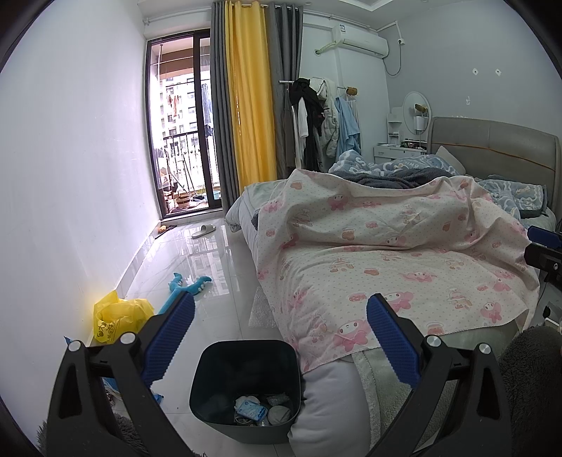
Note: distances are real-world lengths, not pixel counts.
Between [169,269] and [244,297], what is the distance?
64.8cm

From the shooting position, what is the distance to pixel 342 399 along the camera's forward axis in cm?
22.4

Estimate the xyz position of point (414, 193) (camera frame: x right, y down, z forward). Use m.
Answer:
(0.360, -0.106, 0.489)

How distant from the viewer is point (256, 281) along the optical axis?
1.157 meters

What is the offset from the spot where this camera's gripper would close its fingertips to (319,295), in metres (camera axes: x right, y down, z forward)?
(0.072, 0.078, 0.247)

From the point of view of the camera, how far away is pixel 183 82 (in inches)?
93.70

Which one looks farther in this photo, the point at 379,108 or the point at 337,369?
the point at 379,108

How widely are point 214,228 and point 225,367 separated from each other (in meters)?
1.581

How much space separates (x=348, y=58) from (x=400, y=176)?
7.908ft

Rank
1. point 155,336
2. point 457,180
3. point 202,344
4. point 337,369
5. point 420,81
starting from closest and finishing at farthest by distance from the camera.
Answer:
point 155,336 → point 337,369 → point 457,180 → point 202,344 → point 420,81

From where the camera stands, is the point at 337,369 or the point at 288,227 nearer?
the point at 337,369

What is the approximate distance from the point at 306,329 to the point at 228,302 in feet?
2.353

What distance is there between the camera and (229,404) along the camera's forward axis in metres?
0.477

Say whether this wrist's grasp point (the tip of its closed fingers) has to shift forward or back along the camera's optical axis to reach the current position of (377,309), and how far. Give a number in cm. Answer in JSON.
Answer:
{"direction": "back", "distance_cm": 2.8}

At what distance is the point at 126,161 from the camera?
1.331m

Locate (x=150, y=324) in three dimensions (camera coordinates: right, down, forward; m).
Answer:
(-0.059, 0.042, 0.080)

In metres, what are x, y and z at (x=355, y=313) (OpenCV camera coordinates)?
(0.118, 0.124, 0.303)

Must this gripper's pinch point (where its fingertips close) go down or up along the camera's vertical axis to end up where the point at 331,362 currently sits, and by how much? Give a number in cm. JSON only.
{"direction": "down", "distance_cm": 16.2}

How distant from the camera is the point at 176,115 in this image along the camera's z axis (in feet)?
8.368

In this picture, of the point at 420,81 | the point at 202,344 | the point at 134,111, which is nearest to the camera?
the point at 202,344

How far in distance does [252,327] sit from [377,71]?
3.186 metres

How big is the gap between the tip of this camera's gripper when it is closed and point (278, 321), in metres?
0.454

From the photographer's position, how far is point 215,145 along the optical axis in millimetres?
1852

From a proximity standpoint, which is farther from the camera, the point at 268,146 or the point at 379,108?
the point at 379,108

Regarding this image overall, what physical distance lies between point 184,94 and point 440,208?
3340 millimetres

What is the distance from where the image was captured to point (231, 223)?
151.5 centimetres

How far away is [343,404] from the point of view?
0.715ft
